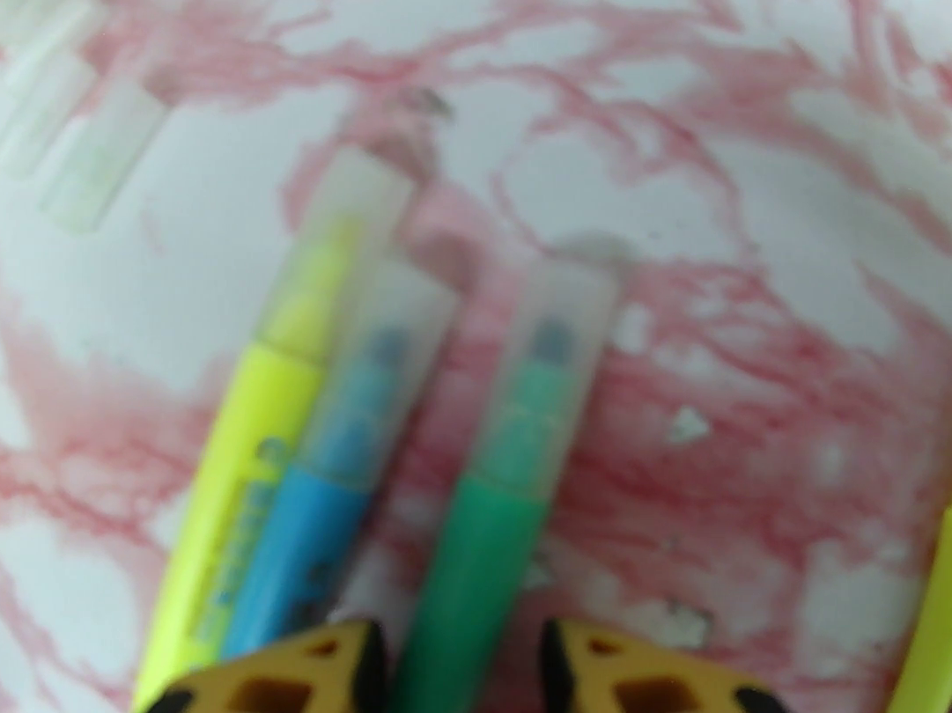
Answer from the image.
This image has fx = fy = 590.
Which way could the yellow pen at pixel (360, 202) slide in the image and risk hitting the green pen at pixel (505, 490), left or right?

right

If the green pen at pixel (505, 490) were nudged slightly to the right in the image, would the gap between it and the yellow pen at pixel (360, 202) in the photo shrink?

no

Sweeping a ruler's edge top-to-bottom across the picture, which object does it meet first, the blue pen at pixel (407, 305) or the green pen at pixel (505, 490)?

the blue pen

